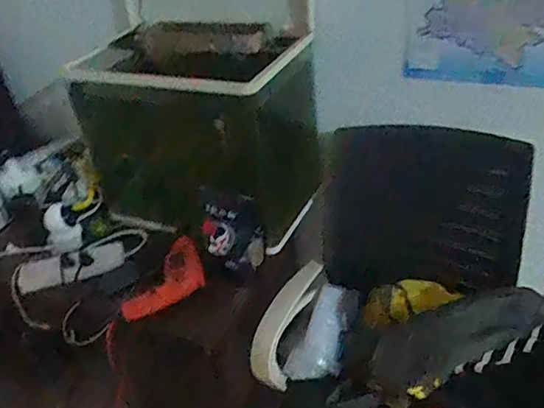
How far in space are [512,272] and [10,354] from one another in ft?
4.68

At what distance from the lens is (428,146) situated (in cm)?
114.0

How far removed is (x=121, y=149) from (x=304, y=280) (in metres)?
0.56

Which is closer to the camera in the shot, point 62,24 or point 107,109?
point 107,109

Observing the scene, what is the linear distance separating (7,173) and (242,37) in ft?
2.60

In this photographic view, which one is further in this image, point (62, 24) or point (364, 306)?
point (62, 24)

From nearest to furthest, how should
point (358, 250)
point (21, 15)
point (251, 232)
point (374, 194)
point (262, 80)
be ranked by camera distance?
point (262, 80) → point (251, 232) → point (374, 194) → point (358, 250) → point (21, 15)

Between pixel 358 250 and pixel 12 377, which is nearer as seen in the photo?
pixel 358 250

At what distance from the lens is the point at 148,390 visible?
1412 millimetres

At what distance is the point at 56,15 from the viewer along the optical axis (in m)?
1.56

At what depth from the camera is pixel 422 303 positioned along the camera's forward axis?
4.296 ft

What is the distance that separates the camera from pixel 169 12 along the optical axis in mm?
1428

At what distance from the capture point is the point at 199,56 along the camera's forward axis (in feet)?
3.99

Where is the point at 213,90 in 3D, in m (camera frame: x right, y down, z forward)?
(-0.114, -0.221, 1.044)

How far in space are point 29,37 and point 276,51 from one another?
876 mm

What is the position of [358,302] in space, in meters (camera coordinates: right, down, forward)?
(0.217, 0.246, 1.348)

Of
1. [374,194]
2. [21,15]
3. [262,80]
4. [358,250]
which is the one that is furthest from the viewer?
[21,15]

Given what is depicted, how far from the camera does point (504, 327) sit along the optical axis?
1179 mm

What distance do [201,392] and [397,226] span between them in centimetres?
65.8

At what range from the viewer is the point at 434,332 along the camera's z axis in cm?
125.0

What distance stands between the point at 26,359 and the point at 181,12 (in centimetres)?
110.7

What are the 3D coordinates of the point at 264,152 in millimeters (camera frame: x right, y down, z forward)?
(-17, -112, 1180)

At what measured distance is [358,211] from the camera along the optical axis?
1326mm
